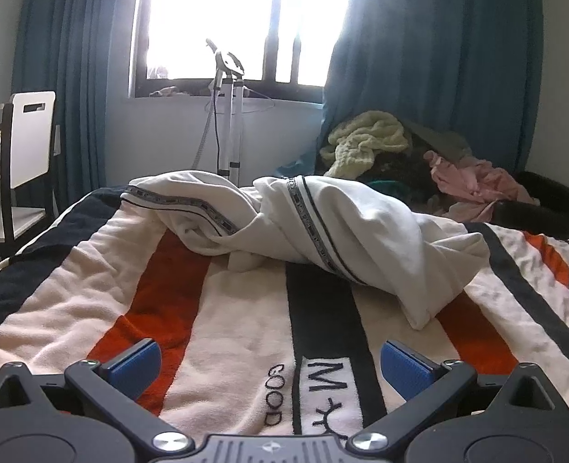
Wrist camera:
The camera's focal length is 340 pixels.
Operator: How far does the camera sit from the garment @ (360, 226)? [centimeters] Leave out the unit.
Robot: 45.1
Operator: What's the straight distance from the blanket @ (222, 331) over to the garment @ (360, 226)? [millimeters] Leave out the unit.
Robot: 226
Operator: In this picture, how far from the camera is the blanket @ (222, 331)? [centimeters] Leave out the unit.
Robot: 35.0
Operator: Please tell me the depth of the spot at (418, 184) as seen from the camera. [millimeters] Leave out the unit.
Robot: 1412
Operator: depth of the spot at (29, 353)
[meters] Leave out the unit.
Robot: 0.252
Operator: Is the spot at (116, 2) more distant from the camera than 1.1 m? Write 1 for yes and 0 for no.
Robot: 1
